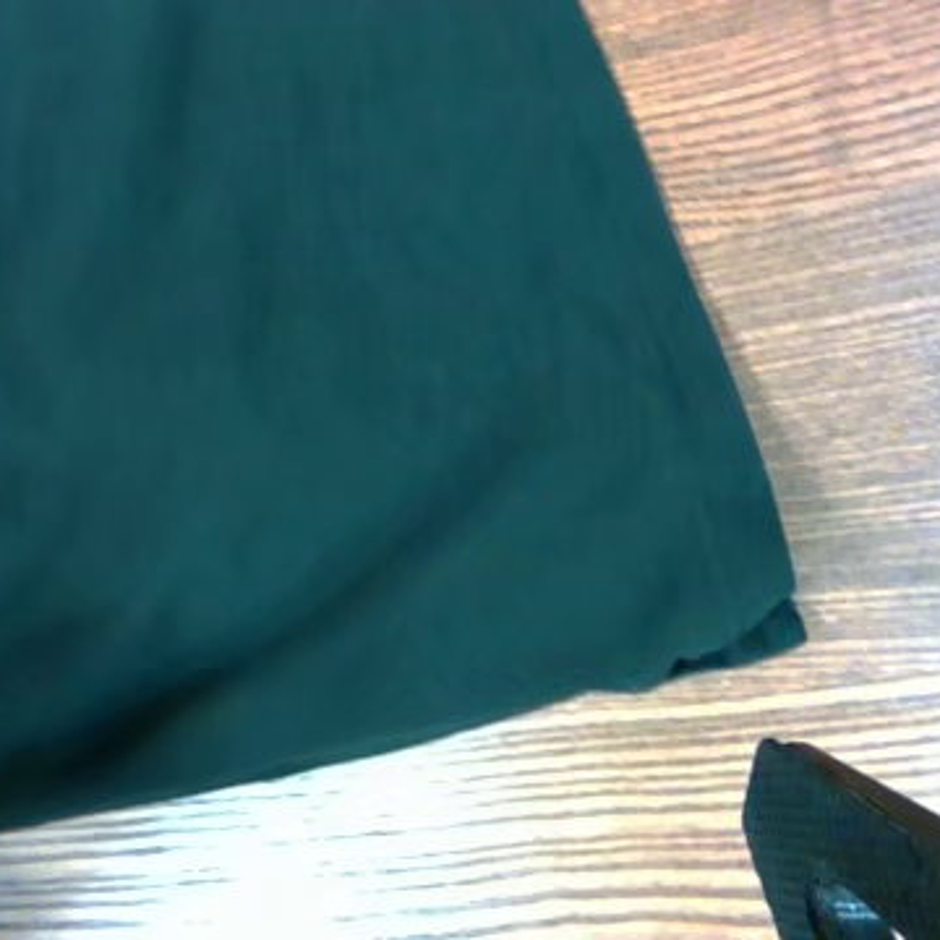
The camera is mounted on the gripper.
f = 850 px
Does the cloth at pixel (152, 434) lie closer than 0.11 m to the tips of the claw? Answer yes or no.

No

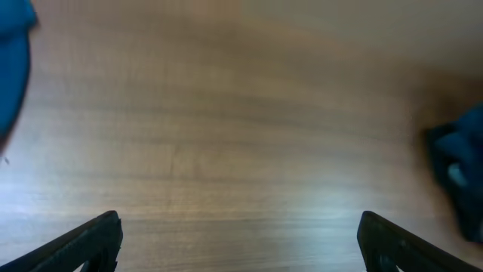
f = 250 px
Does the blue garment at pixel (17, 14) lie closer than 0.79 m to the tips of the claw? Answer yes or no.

Yes

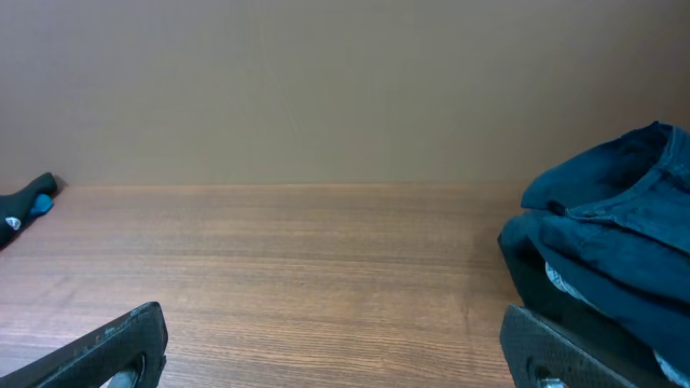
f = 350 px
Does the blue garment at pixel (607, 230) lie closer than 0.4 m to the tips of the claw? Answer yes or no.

Yes

